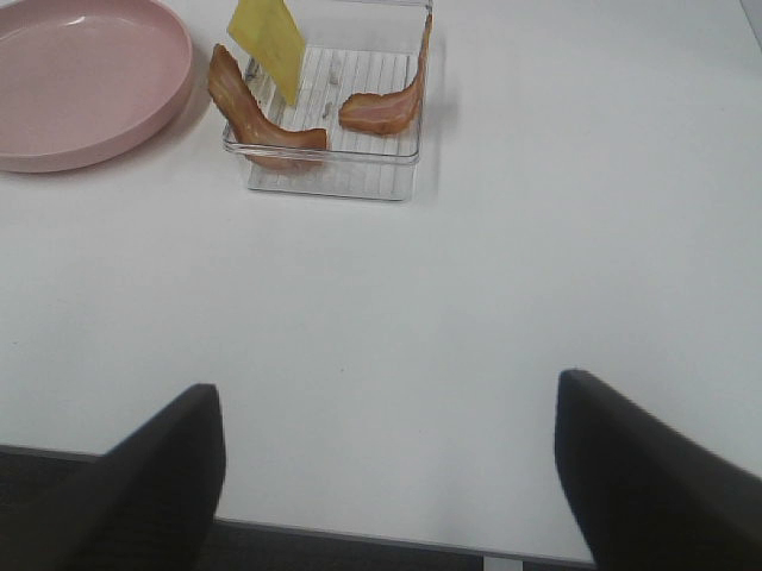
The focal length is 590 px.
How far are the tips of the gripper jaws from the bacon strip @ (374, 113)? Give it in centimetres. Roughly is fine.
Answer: 37cm
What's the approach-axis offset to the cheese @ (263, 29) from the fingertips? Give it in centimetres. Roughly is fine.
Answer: 39cm
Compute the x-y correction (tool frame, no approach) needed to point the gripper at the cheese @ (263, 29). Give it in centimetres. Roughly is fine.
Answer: left by 8cm; up by 8cm
